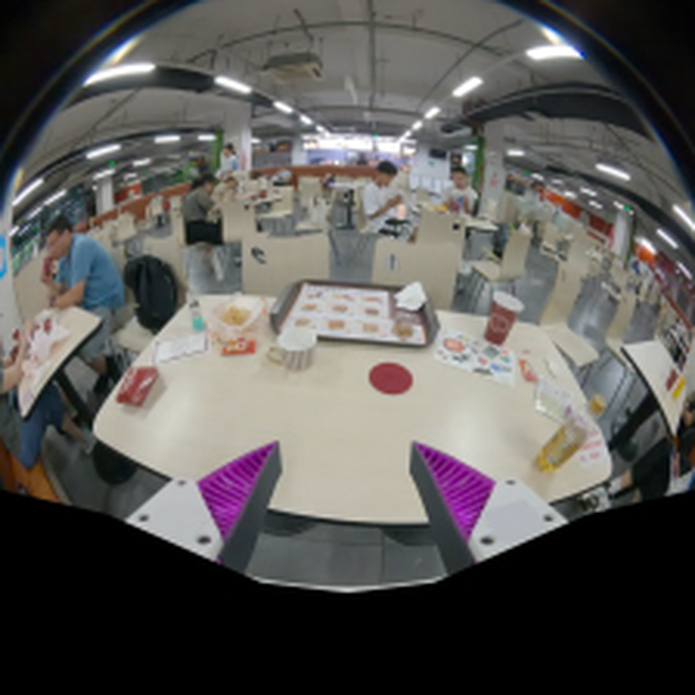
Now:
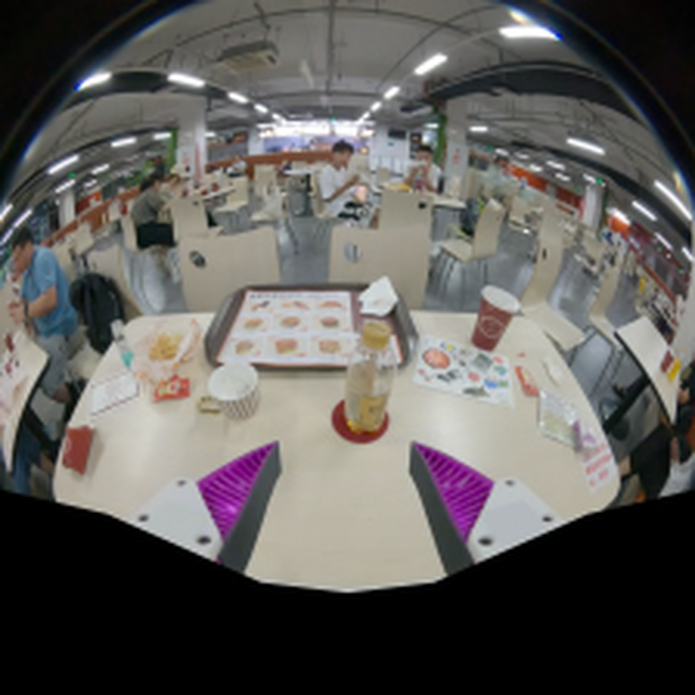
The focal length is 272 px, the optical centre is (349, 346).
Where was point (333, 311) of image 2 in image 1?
[374, 304]
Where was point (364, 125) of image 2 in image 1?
[406, 143]
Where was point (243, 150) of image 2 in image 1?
[287, 159]
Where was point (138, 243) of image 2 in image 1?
[186, 238]
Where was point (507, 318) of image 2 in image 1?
[512, 316]
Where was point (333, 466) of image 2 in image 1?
[367, 407]
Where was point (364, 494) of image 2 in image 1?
[389, 428]
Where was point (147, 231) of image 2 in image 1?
[195, 228]
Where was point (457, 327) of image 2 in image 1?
[473, 325]
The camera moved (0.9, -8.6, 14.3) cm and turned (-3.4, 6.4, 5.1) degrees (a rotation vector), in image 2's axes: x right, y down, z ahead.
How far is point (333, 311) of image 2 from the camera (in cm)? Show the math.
In image 1: (374, 304)
Lens distortion: small
With the camera's turn undone = (374, 304) rotated by (3.4, -6.4, -5.1) degrees = (339, 287)
Disparity in y = 287 - 311 = -24 px
Pixels from centre = 287 - 346 = -59 px
Depth = (focal length · move down - pixels from centre · move ahead) / disparity = (272 · (-8.6) - (-59) · 14.3) / (-24) = (-2339.2 - (-843.7)) / (-24) = -1495.5 / (-24) = 62.3 cm
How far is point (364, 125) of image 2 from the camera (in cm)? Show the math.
In image 1: (406, 143)
Lens distortion: too large to triangulate
Depth ≈ 543.3 cm
